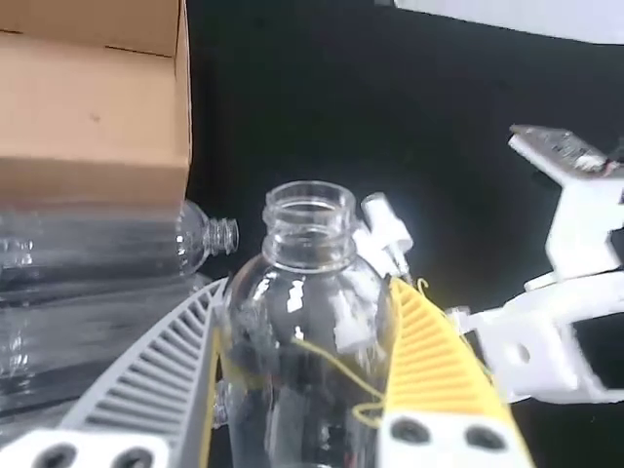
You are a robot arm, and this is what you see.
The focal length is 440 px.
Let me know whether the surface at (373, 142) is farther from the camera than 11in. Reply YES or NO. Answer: YES
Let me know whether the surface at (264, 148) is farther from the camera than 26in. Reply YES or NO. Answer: NO
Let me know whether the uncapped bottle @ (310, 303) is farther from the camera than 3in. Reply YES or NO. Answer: YES
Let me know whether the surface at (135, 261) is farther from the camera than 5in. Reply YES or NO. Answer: YES
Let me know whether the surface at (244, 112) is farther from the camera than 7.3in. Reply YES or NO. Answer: YES
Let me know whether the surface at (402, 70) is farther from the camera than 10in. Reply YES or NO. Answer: YES
